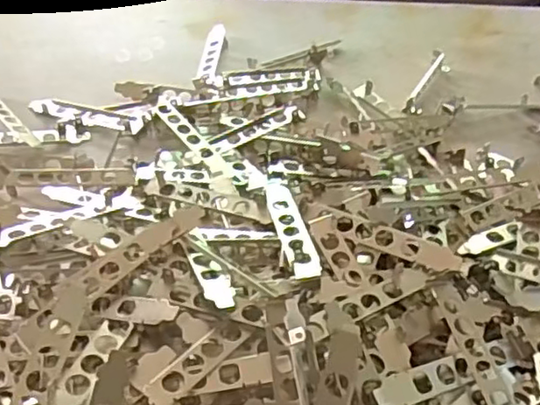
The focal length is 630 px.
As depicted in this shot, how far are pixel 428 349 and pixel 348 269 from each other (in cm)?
7.2

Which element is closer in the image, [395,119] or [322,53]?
[395,119]

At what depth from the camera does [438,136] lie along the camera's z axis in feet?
1.97

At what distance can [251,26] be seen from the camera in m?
0.72

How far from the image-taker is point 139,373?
0.36m

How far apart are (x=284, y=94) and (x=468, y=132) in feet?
0.60

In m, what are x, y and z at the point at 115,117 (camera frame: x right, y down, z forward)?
(-0.141, -0.077, 0.575)

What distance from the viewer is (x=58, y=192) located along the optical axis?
0.50m

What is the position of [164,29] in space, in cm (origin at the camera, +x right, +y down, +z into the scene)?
(-11.9, -19.5, 71.0)

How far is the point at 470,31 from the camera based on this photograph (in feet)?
2.50

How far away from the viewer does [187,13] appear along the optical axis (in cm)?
73.8

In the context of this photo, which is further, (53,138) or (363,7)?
(363,7)

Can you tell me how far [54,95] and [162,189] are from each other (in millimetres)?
194

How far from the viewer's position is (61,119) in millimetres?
576

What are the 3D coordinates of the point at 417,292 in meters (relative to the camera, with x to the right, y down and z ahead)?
(0.097, 0.059, 0.419)

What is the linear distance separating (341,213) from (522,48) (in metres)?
0.41

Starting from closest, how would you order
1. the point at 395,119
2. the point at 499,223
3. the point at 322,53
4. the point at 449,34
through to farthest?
the point at 499,223
the point at 395,119
the point at 322,53
the point at 449,34

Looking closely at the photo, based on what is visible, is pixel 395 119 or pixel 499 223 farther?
pixel 395 119

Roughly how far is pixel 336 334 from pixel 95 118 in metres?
0.33

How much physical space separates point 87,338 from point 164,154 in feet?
0.75

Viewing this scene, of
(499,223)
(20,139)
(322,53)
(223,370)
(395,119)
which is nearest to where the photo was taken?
(223,370)

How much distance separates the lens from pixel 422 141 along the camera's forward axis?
59.1 centimetres

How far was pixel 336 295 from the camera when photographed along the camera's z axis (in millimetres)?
405
